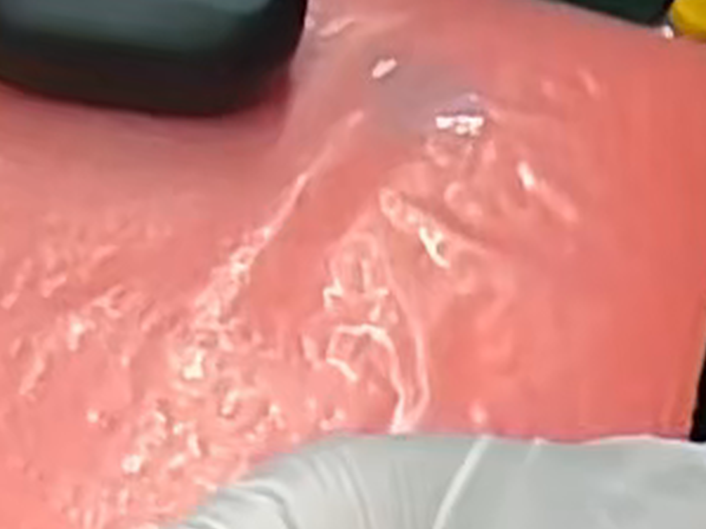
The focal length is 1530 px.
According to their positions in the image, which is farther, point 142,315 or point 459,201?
point 459,201

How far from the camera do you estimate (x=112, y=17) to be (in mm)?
356

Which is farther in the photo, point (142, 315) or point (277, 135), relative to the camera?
point (277, 135)

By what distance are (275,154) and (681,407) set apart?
111 millimetres

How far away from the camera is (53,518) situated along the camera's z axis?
30.4 cm

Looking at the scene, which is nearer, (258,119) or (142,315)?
(142,315)

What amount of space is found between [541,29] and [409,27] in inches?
1.41

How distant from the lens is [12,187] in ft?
1.161

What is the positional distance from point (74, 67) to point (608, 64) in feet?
0.470

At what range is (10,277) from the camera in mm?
339

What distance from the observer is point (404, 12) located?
41.0 cm

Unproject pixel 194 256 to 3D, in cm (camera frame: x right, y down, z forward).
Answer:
(-3.6, -0.2, 34.8)

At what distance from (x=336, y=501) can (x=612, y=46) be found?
234mm

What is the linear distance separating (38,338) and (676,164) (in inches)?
6.66

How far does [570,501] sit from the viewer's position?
0.211 metres

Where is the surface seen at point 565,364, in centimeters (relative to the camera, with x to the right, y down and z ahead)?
(4.7, 2.2, 34.7)

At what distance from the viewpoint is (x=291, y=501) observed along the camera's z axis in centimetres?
21.4

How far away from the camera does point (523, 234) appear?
371mm

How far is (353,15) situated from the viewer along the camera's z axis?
40.4 centimetres

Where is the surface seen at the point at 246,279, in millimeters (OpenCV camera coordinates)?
(-24, 3, 345)
